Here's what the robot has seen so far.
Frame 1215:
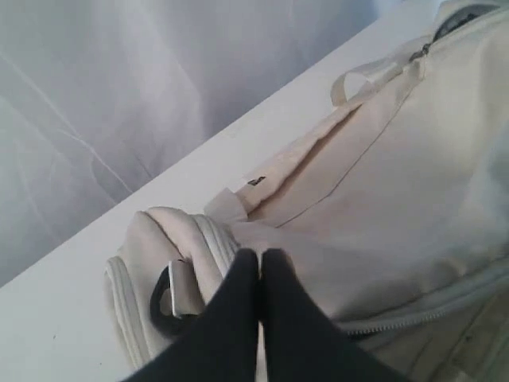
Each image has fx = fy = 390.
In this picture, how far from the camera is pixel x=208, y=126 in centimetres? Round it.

Relative to the camera, pixel x=208, y=126 sits at a depth of 71 cm.

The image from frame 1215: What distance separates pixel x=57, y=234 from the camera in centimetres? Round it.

From the lens, pixel x=57, y=234 is about 65 cm away.

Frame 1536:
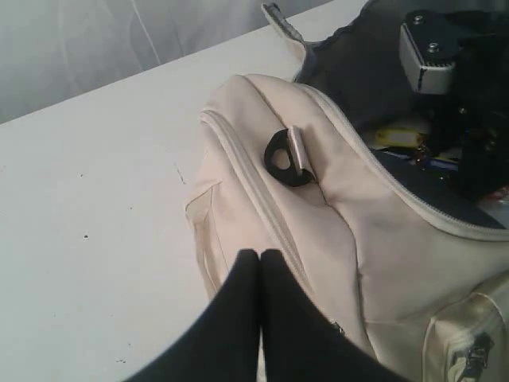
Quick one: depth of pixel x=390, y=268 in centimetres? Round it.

Measured from the camera, pixel x=390, y=268 is 20 cm away.

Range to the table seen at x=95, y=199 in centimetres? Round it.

The table seen at x=95, y=199 appears at a camera distance of 50 cm.

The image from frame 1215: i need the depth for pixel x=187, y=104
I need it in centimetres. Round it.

Relative to the camera, pixel x=187, y=104 sits at a depth of 67 cm.

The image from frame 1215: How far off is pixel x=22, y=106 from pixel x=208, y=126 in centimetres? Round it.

Measured point to point, pixel x=208, y=126 and pixel x=22, y=106 are 29 cm apart.

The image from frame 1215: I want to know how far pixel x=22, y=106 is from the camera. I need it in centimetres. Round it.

Measured from the camera, pixel x=22, y=106 is 52 cm away.

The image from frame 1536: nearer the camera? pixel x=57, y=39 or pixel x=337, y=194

In the comparison between pixel x=57, y=39 and pixel x=337, y=194, the closer to the camera is pixel x=337, y=194.

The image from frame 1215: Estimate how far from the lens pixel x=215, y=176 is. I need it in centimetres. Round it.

Relative to the camera, pixel x=215, y=176 sits at a depth of 63 cm.

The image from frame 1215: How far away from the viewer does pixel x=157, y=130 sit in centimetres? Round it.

Pixel x=157, y=130 appears at a camera distance of 66 cm.

